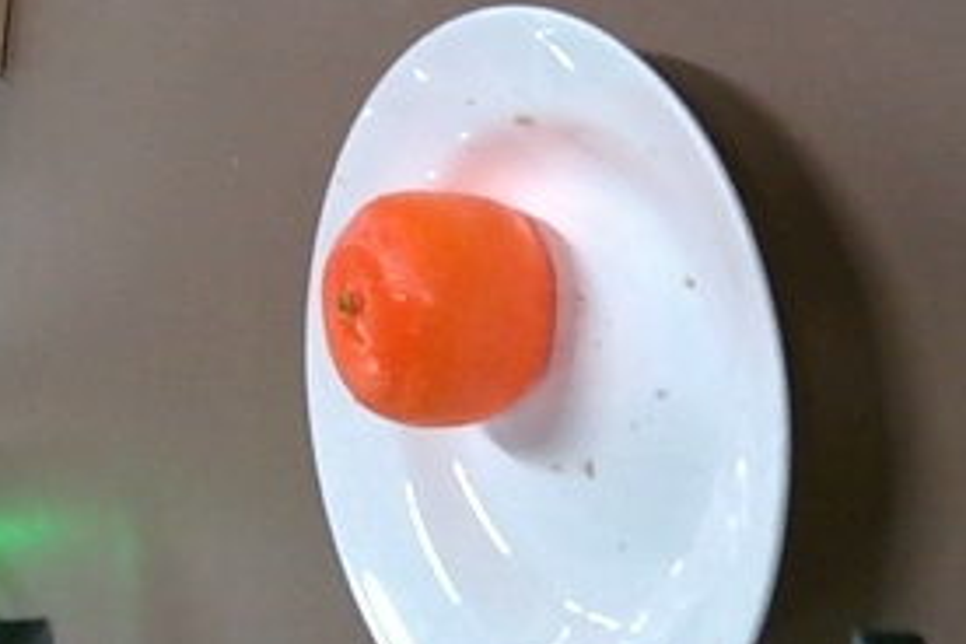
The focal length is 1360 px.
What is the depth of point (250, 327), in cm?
60.0
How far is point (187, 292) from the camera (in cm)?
65.0
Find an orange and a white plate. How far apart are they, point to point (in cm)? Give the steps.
Orange: at (442, 309), depth ≈ 39.5 cm
White plate: at (621, 551), depth ≈ 39.9 cm
Offset across the image ≈ 8.9 cm
Depth offset = 39.9 − 39.5 = 0.4 cm
Straight-line distance = √(offset across the image² + depth offset²) = √(8.9² + 0.4²) = 8.9 cm
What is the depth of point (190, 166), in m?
0.65
